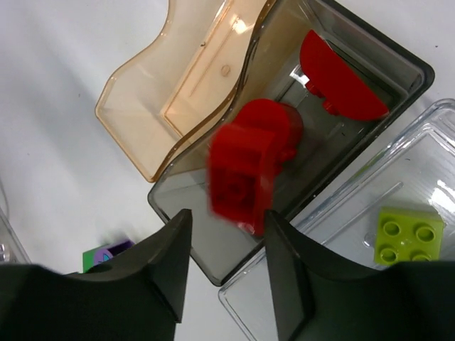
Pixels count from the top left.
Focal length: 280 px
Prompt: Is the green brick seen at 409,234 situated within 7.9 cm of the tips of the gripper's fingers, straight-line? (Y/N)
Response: N

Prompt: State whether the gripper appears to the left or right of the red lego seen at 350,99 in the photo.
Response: left

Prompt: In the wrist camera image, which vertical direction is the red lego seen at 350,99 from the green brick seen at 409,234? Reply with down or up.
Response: up

